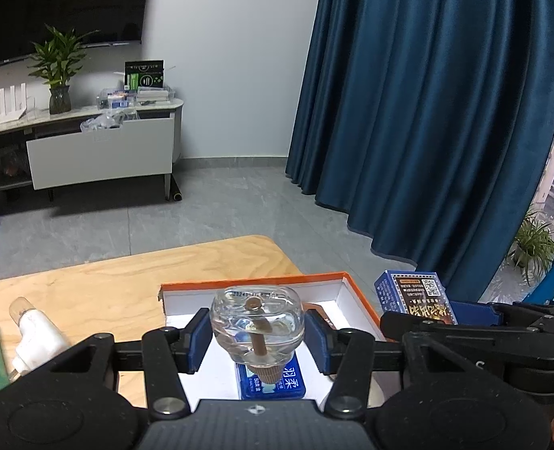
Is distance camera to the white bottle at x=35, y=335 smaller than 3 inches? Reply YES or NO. NO
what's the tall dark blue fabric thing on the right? It's a curtain.
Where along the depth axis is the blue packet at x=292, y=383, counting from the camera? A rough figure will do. 9 inches
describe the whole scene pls A black two-jaw gripper is holding a clear rounded object above a white box with an orange rim, which has a blue packet and other items in it. The box sits on a light wood table with a white bottle lying at the left. Behind it are a grey floor, a white desk with a potted plant on top, and long blue curtains.
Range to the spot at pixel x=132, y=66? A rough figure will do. 46 inches
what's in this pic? A black gripper holds a clear rounded object over an open box on a wooden table, in a room with a desk and curtains behind.
